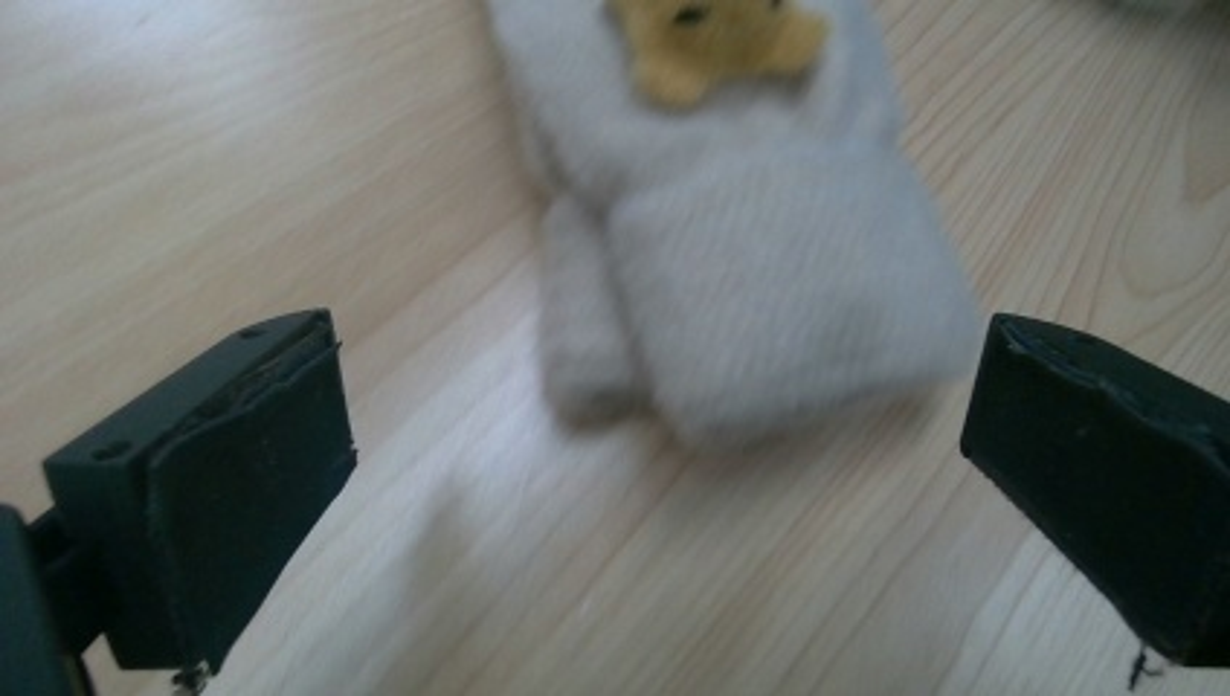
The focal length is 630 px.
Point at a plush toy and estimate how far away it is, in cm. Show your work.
Pixel: (703, 42)
Edge pixels: (633, 53), (816, 53)
Size in the image = 816 - 633 = 183 px
True size ≈ 3.8 cm
Depth = focal length × true size / size in the image = 630 × 3.8 / 183 = 13.1 cm
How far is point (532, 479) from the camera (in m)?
0.138
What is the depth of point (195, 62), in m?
0.175
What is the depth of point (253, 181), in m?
0.162
